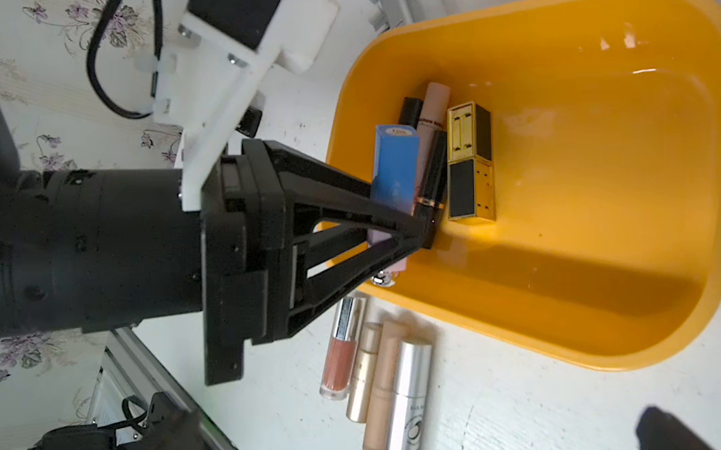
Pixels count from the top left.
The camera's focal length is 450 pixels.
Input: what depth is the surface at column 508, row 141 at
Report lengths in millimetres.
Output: about 291 millimetres
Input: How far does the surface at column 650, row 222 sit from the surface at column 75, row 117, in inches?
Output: about 28.4 inches
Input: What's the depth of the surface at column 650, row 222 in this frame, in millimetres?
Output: about 224 millimetres
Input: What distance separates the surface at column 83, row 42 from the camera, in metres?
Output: about 0.652 metres
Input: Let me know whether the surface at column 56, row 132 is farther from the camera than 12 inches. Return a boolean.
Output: true
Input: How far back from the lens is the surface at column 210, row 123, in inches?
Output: about 6.5 inches
